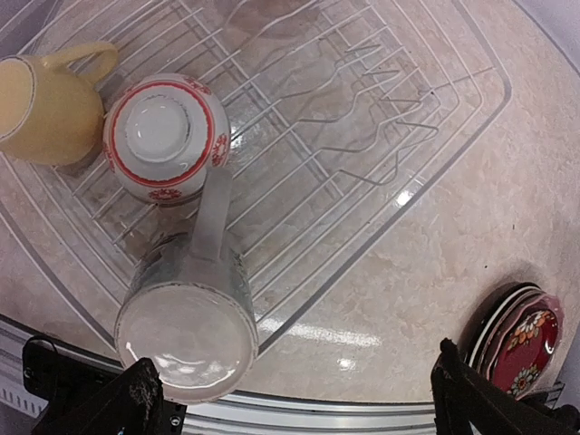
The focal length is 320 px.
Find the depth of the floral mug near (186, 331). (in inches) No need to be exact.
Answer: 6 in.
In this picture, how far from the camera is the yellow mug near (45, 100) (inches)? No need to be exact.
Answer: 6 in.
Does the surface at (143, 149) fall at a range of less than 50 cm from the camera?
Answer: Yes.
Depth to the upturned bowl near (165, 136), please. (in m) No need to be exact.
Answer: 0.20 m.
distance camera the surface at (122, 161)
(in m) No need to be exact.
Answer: 0.21 m.
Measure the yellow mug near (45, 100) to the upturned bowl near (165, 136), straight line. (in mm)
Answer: 88 mm.
